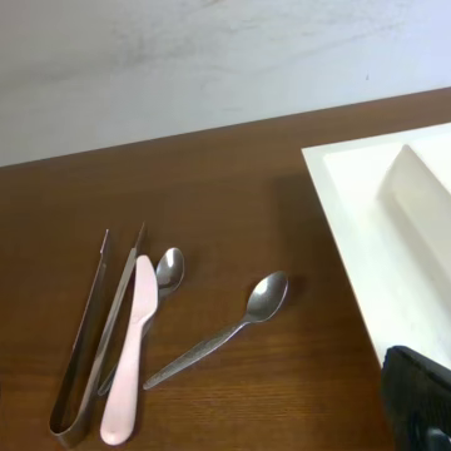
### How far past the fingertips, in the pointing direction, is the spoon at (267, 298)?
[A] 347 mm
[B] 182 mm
B

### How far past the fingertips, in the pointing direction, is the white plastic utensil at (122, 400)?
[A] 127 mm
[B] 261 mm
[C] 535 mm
A

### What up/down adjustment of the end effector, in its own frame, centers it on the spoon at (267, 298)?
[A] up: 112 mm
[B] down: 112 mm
B

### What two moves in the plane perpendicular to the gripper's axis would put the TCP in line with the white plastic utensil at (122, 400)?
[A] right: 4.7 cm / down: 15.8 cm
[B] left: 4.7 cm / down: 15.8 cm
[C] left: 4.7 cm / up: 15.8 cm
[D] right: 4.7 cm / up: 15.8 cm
B

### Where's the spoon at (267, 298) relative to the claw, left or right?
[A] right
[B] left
A

